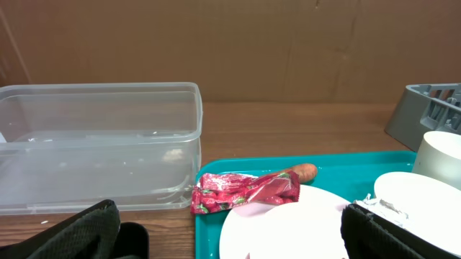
Gripper direction (vertical, image) to get away from the white plate at pixel (238, 242): up.
The vertical direction in the picture that takes the red crinkled wrapper to the white plate at pixel (238, 242) is down.
